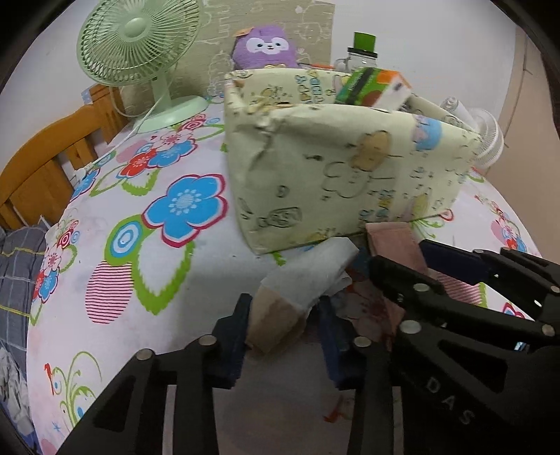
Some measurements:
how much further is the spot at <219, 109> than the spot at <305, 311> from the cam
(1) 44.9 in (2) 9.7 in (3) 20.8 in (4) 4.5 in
2
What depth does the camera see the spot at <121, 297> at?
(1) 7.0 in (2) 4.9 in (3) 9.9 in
2
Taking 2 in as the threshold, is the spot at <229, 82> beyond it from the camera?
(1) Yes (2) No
1
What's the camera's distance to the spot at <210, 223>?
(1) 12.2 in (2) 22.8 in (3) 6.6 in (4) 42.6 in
3
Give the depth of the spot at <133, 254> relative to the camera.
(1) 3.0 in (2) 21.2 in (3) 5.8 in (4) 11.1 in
3
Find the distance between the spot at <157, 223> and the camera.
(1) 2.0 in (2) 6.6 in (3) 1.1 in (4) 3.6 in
2
